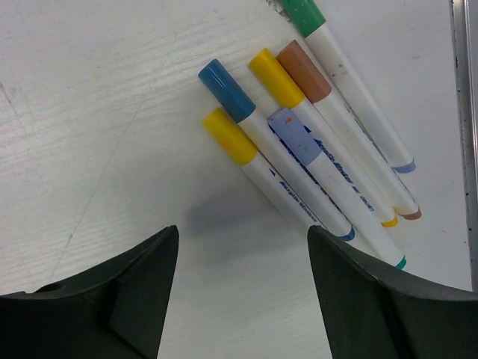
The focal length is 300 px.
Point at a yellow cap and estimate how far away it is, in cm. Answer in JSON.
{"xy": [275, 77], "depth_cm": 14.2}
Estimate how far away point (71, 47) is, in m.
0.135
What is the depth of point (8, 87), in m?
0.136
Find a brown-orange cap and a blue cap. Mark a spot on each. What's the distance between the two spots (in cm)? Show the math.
Brown-orange cap: at (302, 71), depth: about 14.3 cm
Blue cap: at (225, 90), depth: about 14.0 cm
Offset in the image plane: about 3.9 cm
Depth offset = 14.3 - 14.0 = 0.3 cm
Distance = sqrt(offset in the image plane^2 + depth offset^2) = sqrt(3.9^2 + 0.3^2) = 3.9 cm
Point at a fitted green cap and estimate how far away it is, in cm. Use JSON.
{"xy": [302, 13], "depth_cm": 13.7}
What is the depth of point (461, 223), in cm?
19.0
